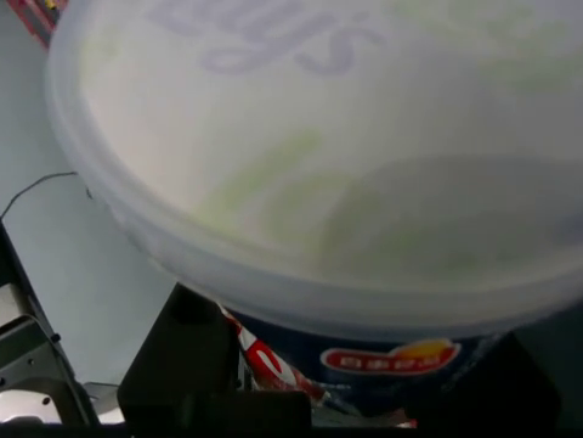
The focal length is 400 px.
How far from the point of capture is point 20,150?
150.3 centimetres

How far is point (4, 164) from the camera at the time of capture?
4.842ft

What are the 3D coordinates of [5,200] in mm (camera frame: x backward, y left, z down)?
(-1410, 1034, -68)

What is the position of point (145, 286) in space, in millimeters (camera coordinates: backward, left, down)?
(-1290, 479, 220)

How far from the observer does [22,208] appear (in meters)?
1.444

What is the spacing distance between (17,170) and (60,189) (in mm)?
169

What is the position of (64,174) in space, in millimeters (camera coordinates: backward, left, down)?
(-1493, 862, -169)

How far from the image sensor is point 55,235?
1394 mm

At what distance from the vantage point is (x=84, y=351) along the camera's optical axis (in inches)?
47.71

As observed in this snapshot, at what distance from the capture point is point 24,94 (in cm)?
163.1

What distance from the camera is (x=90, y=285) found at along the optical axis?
1304 millimetres

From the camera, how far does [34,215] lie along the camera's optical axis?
142.8cm

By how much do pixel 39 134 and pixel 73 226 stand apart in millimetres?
434

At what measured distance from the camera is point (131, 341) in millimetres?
1212
